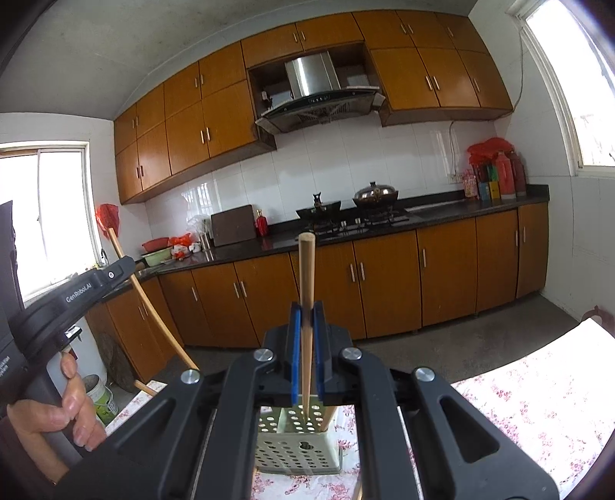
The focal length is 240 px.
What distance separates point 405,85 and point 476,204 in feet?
3.082

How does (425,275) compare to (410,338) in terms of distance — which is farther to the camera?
(410,338)

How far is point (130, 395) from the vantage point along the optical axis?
3.613 ft

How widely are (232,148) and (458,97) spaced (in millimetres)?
1634

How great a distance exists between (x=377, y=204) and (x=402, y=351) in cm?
92.4

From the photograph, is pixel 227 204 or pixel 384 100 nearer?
pixel 384 100

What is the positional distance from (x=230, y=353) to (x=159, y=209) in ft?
5.315

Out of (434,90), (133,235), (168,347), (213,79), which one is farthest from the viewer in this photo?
(133,235)

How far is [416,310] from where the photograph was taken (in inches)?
52.01

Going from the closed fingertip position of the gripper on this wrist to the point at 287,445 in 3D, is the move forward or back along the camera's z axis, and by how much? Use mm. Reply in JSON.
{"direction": "forward", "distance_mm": 73}

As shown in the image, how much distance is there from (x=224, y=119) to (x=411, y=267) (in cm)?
157.1

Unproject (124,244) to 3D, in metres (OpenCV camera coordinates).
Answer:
(-1.755, -0.064, 1.783)

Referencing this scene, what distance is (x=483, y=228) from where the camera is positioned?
1.121m

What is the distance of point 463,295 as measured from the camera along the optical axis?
1.244 metres

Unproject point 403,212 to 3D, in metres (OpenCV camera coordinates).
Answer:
(0.695, -0.278, 1.577)

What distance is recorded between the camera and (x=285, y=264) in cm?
138.0

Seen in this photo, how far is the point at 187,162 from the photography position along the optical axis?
5.075 feet

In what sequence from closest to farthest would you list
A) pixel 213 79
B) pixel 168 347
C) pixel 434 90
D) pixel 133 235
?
pixel 434 90, pixel 213 79, pixel 168 347, pixel 133 235

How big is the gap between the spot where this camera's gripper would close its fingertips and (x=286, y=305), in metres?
1.360

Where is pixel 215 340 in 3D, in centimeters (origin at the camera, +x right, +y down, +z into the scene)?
(-70.7, 69.4, 164.0)

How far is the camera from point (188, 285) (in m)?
1.548

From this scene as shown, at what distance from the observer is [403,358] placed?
1200 mm

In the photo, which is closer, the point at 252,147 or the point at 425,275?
the point at 425,275

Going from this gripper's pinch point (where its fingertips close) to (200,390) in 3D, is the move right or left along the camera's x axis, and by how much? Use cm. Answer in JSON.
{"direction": "left", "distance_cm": 3.5}

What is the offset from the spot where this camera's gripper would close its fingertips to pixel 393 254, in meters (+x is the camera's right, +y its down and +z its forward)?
(0.487, -0.020, 1.134)

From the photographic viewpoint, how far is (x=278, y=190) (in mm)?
1847

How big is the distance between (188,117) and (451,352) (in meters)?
2.417
